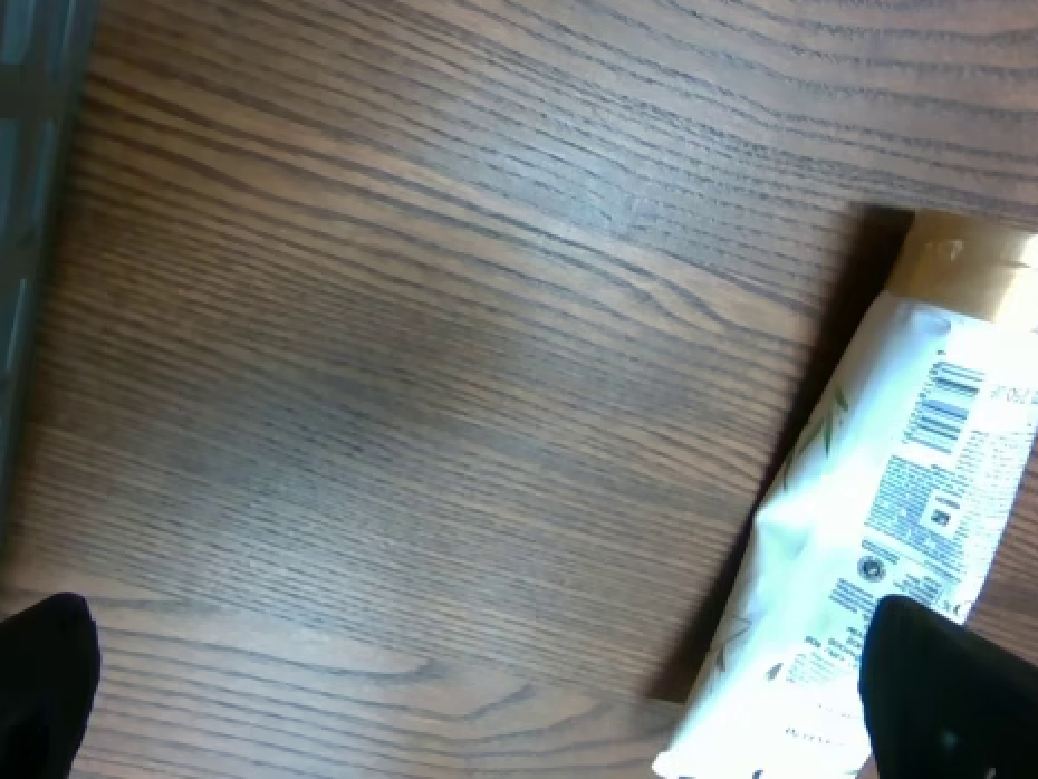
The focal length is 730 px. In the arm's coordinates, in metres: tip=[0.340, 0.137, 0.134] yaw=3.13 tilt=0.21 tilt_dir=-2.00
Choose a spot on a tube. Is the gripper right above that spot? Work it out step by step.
Tube: at (882, 512)
Spot straight below the gripper: (427, 366)
Error right in the image: about 0.149 m
Error up in the image: about -0.045 m
Image right, in the arm's axes = (cos(yaw), sin(yaw)) = (cos(3.13), sin(3.13)) = (-1.000, 0.012)
Image up, in the arm's axes = (-sin(yaw), cos(yaw)) = (-0.012, -1.000)
Move = error right * image right + error up * image up = 0.149 * (-1.000, 0.012) + (-0.045) * (-0.012, -1.000) = (-0.148, 0.047) m
New position = tip + move = (0.340, 0.137) + (-0.148, 0.047) = (0.192, 0.184) m
Distance to move = sqrt((-0.148)^2 + 0.047^2) = 0.155 m
Lined up (within 0.02 m)? 0.155 >= 0.02, so no
